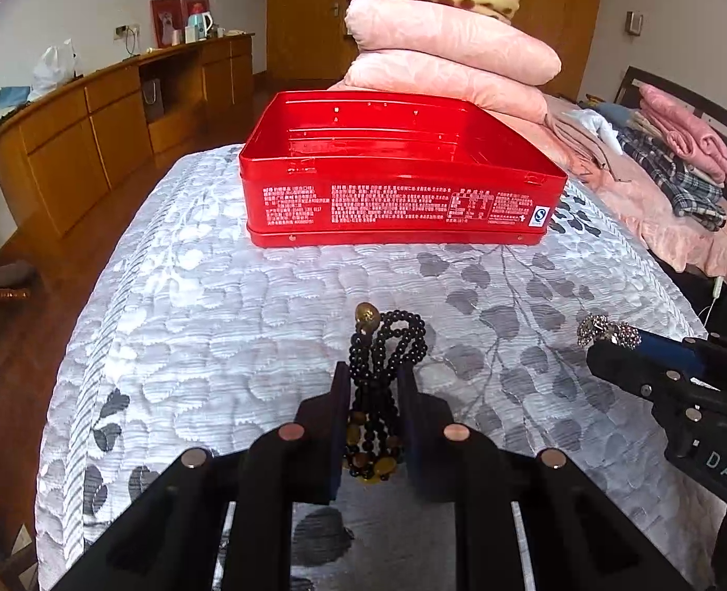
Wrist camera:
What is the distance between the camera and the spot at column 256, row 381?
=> ~153 mm.
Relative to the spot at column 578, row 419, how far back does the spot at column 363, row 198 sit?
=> ~60 mm.
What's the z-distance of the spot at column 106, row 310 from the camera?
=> ~173 mm.
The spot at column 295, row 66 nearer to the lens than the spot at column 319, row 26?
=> No.
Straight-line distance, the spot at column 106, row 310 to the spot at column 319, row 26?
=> ~4030 mm.
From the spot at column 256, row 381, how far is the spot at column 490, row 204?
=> ~194 mm.
